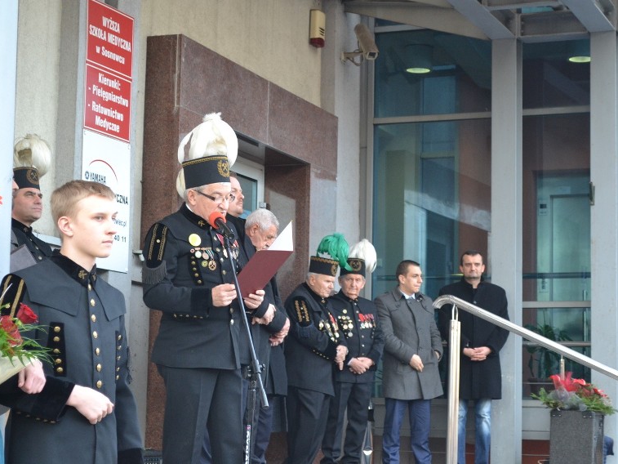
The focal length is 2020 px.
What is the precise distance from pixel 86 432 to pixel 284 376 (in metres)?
6.35

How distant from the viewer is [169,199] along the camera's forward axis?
11.2 metres

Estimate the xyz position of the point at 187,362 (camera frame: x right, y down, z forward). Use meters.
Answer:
(-0.47, 0.50, 7.81)

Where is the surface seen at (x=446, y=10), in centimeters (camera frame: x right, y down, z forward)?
(109, -176, 1604)

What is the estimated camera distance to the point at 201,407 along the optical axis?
7.71 metres

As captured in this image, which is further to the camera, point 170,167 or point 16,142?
point 170,167

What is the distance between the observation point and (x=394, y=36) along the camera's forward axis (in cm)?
1767

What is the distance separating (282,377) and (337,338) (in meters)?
1.07

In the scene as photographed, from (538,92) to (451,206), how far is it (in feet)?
3.97

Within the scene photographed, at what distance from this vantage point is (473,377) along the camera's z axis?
48.9ft

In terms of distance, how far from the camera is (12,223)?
27.9 feet

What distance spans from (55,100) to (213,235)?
2.36 meters

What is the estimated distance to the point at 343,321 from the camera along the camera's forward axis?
1329cm

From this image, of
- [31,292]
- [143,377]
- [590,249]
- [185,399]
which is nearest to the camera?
[31,292]

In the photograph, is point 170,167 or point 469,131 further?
point 469,131

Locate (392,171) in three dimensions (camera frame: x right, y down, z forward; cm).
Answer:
(72, -53, 1750)

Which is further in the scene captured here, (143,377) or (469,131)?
(469,131)

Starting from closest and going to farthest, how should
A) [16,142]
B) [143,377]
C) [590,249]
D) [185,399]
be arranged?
[185,399], [16,142], [143,377], [590,249]

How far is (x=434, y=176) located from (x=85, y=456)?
11.8 meters

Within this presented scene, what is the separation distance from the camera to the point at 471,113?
56.3 feet

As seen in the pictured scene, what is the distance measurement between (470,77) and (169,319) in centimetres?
952

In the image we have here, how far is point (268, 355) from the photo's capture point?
1081 cm

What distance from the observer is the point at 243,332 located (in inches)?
324
